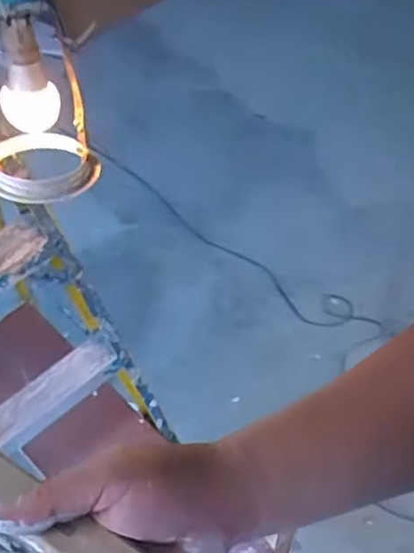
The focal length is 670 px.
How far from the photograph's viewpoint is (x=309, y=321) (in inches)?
101.16

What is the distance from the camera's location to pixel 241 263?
2806 millimetres

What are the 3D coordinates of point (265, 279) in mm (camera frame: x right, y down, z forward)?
(235, 23, 2729)

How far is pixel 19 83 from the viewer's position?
0.795 metres

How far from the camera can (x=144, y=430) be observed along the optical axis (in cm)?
151.8

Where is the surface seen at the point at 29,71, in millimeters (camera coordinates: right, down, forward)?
(-191, -214, 785)

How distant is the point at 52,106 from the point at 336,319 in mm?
1888

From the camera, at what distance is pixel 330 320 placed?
2.570 meters

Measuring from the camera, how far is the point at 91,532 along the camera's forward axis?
0.332 meters

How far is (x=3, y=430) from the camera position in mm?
1214

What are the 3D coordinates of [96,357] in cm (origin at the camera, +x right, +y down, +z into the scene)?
(-21.4, 16.0, 129.5)

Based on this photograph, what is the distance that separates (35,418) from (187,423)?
51.70 inches

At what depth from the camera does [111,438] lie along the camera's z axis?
1.499 m

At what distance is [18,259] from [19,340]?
56.8 cm

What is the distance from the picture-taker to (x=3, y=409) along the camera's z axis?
1.267 metres
